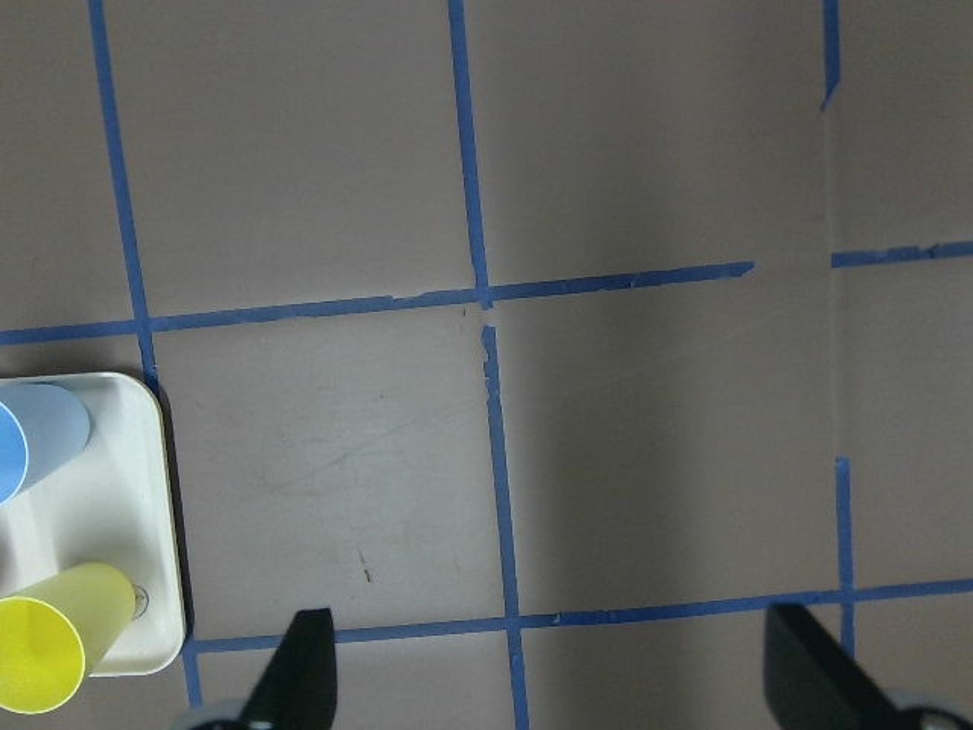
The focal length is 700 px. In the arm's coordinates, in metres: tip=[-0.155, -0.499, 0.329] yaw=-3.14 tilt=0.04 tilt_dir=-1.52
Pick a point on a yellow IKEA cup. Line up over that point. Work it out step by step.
Yellow IKEA cup: pixel (76, 631)
Going straight down, the gripper lands at: (513, 414)
Error right in the picture ≈ -0.276 m
Error up in the picture ≈ -0.123 m
Picture right, in the arm's axes = (cos(yaw), sin(yaw)) = (cos(-3.14), sin(-3.14)) = (-1.000, -0.002)
Picture up, in the arm's axes = (-sin(yaw), cos(yaw)) = (0.002, -1.000)
Move = error right × picture right + error up × picture up = -0.276 × (-1.000, -0.002) + (-0.123) × (0.002, -1.000) = (0.276, 0.124) m
Goal = tip + move = (-0.155, -0.499) + (0.276, 0.124) = (0.121, -0.375) m
Distance to move = √(0.276² + 0.124²) = 0.303 m
Lined up before moving (within 0.02 m)? 0.303 ≥ 0.02, so no
